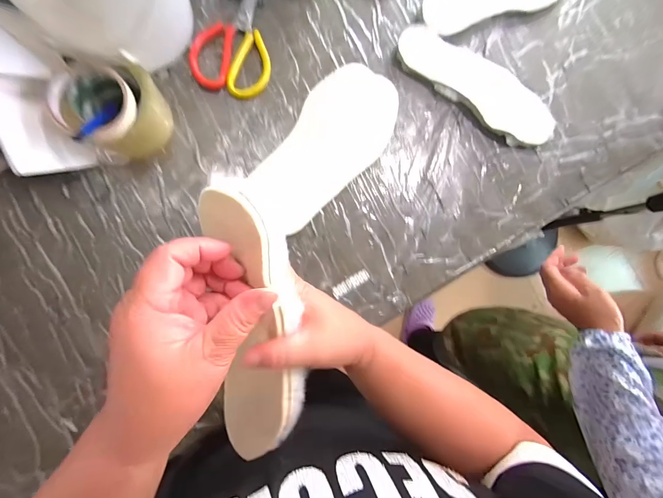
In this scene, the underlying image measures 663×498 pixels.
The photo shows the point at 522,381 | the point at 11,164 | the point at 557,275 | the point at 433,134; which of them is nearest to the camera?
the point at 11,164

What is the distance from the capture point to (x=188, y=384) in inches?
7.08

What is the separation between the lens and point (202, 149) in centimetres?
44.3

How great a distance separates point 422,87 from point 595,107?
312 millimetres

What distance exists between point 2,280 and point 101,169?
17.9 cm

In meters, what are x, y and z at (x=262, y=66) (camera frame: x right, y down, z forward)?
(-0.100, -0.262, 0.459)

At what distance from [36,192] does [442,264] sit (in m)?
0.55

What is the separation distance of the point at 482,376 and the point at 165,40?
782 mm

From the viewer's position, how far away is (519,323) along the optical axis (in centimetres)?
69.1

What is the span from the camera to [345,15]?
0.49m

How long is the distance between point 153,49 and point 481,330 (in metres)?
0.78

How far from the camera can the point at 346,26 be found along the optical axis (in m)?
0.49

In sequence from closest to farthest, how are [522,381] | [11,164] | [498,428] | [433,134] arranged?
[498,428] < [11,164] < [433,134] < [522,381]

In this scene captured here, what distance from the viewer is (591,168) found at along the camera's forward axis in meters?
0.53

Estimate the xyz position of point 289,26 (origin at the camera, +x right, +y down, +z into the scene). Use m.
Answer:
(-0.063, -0.329, 0.474)

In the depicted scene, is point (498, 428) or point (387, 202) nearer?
point (498, 428)

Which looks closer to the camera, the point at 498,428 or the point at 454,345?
the point at 498,428

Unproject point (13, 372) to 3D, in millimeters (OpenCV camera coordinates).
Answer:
(-385, 149, 386)

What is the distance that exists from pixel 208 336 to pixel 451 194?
1.378 feet

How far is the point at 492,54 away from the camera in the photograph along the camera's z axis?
0.53 meters

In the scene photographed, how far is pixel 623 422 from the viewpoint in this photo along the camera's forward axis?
354 millimetres

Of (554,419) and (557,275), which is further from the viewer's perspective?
(554,419)

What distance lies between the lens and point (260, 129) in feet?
1.49
